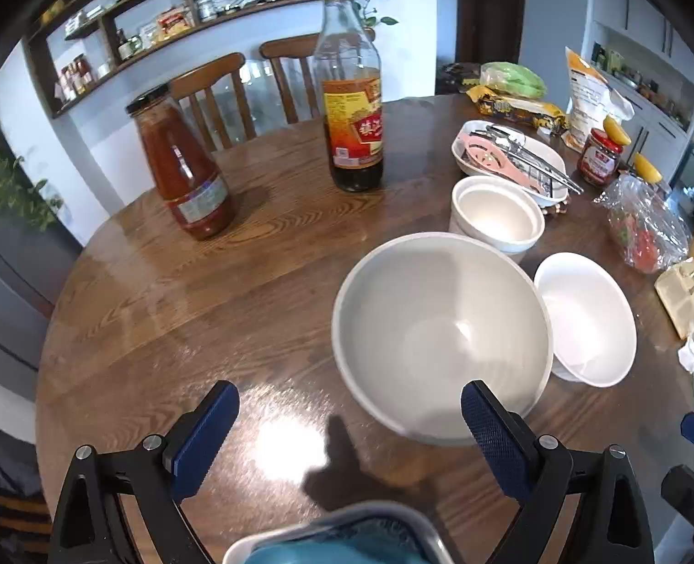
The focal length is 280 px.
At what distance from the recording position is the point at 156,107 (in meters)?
0.176

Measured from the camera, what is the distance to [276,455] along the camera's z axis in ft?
0.560

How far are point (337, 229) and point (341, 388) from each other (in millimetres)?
160

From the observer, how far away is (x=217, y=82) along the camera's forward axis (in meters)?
0.788

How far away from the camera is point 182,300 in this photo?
256mm

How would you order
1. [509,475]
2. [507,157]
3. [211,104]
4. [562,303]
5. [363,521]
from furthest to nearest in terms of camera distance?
1. [211,104]
2. [507,157]
3. [562,303]
4. [363,521]
5. [509,475]

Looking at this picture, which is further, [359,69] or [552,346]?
[359,69]

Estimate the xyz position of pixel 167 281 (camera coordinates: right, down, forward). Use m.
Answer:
(-0.204, -0.004, 0.274)

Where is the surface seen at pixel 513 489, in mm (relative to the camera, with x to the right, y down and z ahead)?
(49, 60, 55)

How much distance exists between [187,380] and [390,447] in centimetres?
17.7

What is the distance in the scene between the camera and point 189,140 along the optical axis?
22.3 centimetres

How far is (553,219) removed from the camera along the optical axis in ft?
0.910

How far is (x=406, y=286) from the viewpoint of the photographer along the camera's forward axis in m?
0.203

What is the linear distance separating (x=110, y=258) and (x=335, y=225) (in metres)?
0.353

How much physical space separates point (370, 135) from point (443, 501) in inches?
12.58

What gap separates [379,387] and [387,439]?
4.4 cm

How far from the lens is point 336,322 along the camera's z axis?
0.533 ft

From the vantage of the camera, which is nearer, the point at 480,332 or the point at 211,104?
the point at 480,332

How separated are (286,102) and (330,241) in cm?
92.2

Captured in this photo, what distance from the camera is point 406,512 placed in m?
0.120

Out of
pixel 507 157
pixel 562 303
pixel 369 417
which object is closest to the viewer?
pixel 369 417

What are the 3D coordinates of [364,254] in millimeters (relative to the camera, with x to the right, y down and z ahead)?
(17, -26, 265)

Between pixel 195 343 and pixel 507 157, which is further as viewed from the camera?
pixel 507 157
